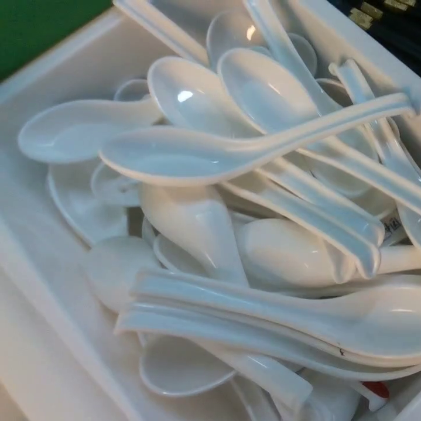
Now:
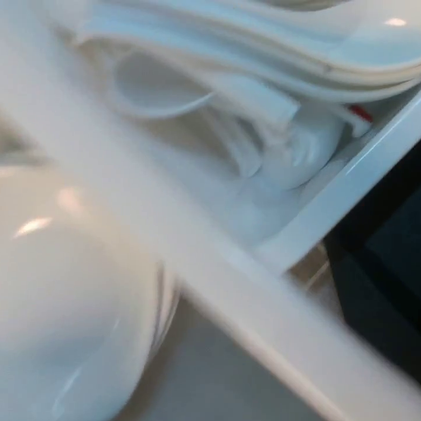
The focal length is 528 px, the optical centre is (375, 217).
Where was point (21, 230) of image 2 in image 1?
out of view
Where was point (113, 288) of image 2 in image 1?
out of view
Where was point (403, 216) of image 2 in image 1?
out of view
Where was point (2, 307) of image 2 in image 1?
out of view
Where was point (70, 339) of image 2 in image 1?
out of view
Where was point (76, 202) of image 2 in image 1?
out of view
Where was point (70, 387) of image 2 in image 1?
out of view
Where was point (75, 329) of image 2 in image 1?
out of view
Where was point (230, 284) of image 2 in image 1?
out of view
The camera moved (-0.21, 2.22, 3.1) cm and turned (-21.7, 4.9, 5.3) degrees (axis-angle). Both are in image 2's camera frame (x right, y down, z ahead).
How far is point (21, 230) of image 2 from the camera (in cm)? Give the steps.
Same point in image 1: out of view, so can't triangulate
Estimated depth ≈ 26.3 cm
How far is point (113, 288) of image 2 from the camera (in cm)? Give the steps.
Same point in image 1: out of view, so can't triangulate
Estimated depth ≈ 26.4 cm
